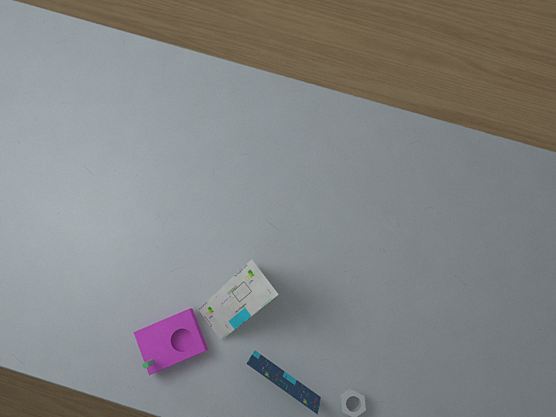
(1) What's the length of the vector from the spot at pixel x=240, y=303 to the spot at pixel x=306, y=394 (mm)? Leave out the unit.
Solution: 155
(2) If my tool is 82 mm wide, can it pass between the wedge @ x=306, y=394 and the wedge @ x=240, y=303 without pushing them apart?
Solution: No
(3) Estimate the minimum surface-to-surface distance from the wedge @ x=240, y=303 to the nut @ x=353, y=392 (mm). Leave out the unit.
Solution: 161
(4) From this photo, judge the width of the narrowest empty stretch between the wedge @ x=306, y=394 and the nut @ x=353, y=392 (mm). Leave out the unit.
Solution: 26
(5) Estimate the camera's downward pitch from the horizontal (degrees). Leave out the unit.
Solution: 80
